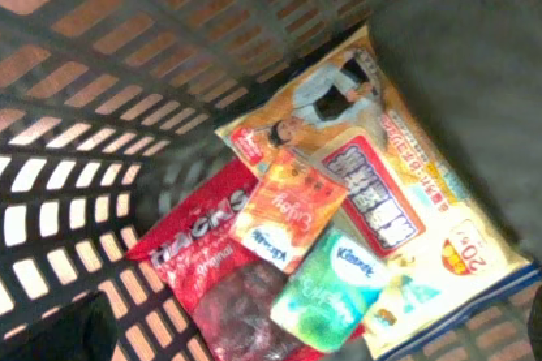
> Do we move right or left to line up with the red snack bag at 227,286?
left
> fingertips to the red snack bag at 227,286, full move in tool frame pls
left 0.070 m, down 0.140 m, forward 0.162 m
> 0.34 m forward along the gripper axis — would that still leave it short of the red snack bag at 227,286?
no
